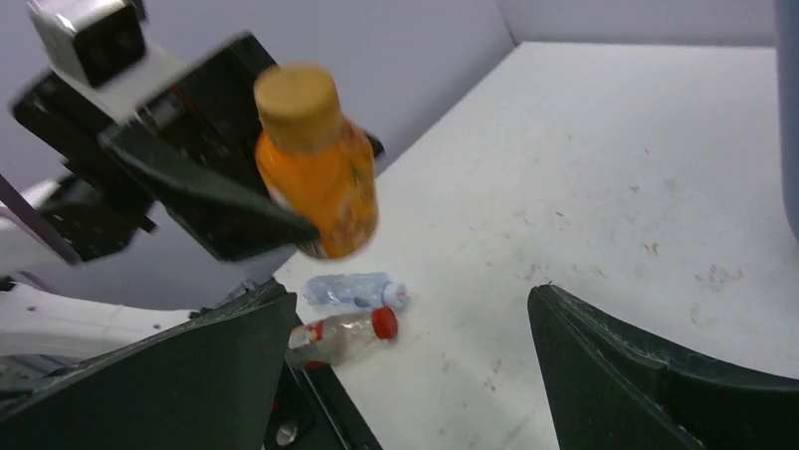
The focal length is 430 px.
Q1. What's the fingertip-to-target distance if the target is the gold cap at x=297, y=100 (m)?
A1. 0.119 m

Q2. What's the fingertip-to-target distance if the target is the orange bottle (m)?
A2. 0.108 m

Q3. What's the fingertip-to-target distance if the target is the white cap at x=396, y=298 (m)?
A3. 0.417 m

